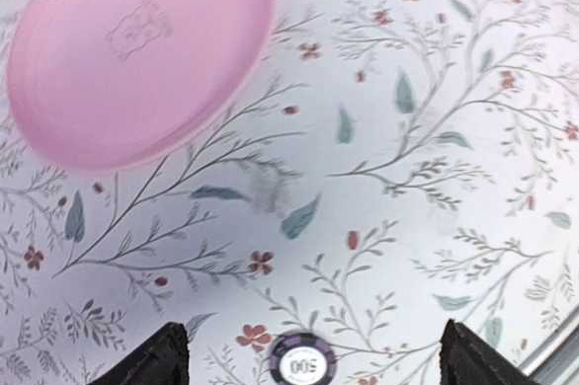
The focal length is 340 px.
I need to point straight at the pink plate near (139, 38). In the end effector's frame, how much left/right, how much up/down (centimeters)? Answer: 11.6 cm left, then 8.5 cm up.
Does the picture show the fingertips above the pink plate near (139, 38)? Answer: No.
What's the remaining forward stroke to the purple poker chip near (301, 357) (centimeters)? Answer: 5.2 cm.
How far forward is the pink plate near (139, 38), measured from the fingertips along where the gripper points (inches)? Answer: 5.8 in.
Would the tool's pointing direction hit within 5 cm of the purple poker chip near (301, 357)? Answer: No.
